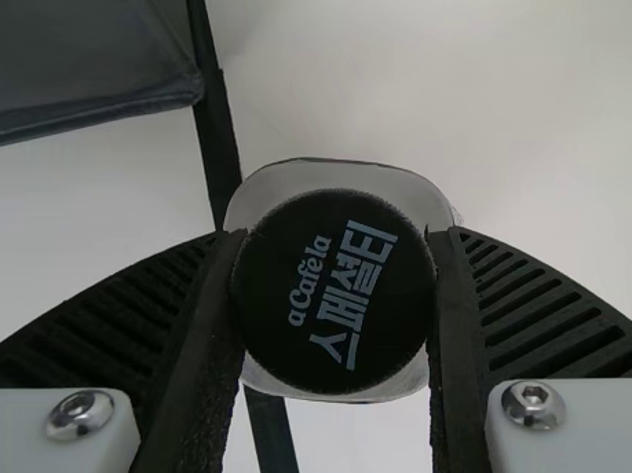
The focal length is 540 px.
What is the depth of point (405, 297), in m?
0.096
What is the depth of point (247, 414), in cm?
27.0
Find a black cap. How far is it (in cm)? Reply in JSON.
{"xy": [332, 283], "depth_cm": 9.5}
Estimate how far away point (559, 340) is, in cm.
8.1
